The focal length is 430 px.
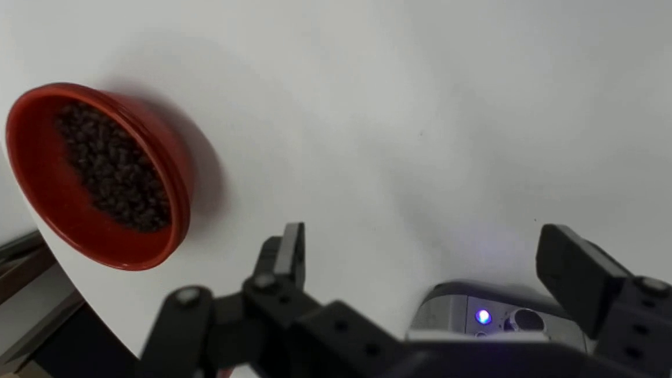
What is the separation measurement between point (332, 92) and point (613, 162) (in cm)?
19.1

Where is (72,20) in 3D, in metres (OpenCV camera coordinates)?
(-0.213, -0.137, 0.348)

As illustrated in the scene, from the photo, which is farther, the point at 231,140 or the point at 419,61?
the point at 231,140

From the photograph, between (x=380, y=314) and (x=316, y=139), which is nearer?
(x=316, y=139)

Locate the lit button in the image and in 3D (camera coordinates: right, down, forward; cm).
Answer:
(484, 317), at (11.1, 9.6, 31.8)

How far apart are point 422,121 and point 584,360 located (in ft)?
0.74

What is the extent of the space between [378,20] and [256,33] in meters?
0.09

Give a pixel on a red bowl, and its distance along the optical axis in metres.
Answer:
(177, 172), 0.340 metres

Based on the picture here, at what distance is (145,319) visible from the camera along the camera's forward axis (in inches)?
21.66

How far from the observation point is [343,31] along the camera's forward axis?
28.2 cm

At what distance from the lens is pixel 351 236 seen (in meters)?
0.37

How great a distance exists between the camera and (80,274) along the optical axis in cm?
55.2

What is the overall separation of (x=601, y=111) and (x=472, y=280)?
16.3 centimetres

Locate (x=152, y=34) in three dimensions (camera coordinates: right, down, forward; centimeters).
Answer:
(-14.2, -11.9, 33.1)

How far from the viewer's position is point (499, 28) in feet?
0.83

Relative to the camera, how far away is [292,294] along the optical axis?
111 millimetres

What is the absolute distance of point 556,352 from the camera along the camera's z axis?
0.09m

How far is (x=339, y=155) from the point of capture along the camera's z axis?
0.33m

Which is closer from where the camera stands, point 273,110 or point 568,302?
point 568,302
